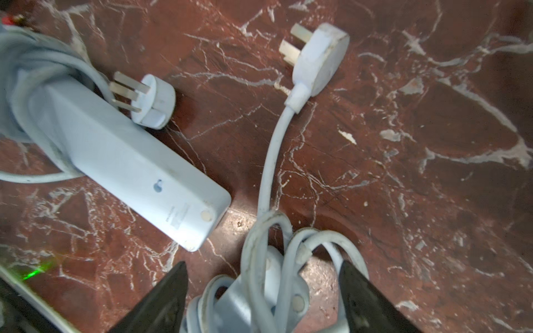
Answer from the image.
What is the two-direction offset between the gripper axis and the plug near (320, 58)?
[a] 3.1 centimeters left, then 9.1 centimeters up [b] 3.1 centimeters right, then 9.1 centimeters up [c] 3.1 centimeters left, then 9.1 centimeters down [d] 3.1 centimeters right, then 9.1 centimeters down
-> [b] 3.1 centimeters right, then 9.1 centimeters up
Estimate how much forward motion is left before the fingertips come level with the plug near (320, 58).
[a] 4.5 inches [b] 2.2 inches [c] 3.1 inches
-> [b] 2.2 inches
